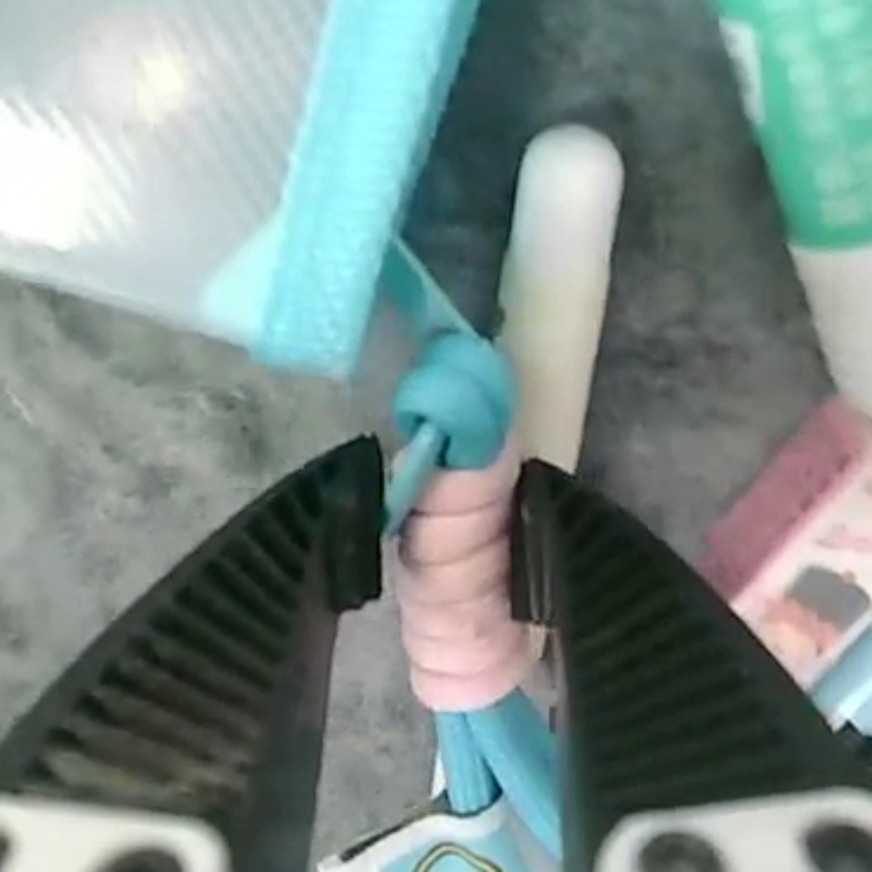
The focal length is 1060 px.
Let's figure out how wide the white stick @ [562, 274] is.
My estimate is 1.2 cm.
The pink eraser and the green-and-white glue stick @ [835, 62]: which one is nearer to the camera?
The green-and-white glue stick is closer.
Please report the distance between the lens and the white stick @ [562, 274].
About 11.6 cm from the camera.
